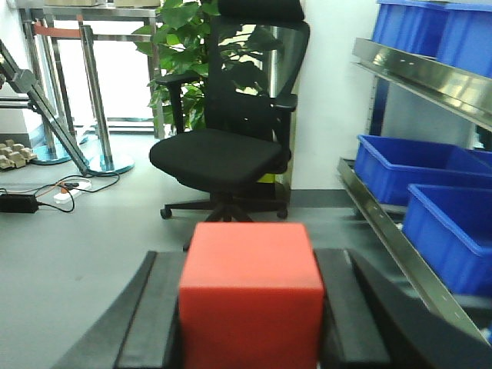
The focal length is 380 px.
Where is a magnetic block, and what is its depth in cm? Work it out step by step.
Pixel: (251, 291)
Edge pixels: (179, 295), (323, 295)
Apparent size = 323 - 179 = 144 px
True size ≈ 3.0 cm
Depth = focal length * true size / apparent size = 380 * 3.0 / 144 = 7.9 cm
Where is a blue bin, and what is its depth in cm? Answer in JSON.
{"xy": [447, 223], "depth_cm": 101.8}
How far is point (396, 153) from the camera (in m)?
1.676
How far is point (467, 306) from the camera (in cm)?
92.5
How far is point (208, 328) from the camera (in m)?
0.082
